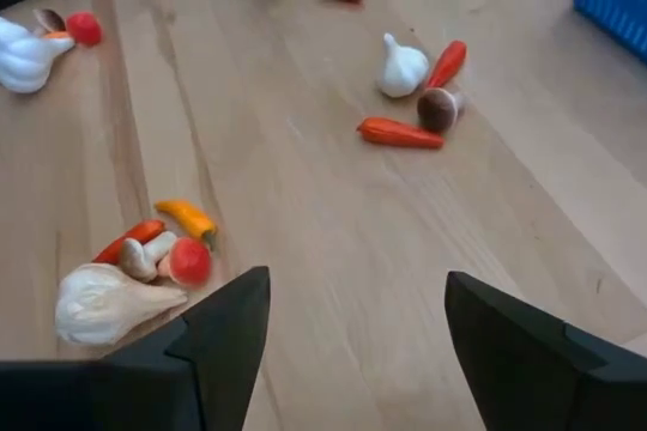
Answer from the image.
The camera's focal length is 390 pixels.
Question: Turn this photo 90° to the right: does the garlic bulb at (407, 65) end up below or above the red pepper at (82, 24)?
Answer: below

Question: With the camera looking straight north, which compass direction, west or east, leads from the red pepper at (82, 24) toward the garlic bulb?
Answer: east

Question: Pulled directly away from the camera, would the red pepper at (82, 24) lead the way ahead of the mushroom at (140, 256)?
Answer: yes

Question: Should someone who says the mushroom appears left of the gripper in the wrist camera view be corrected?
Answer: no

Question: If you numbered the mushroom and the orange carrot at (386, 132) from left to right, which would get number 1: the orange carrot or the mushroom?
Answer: the mushroom

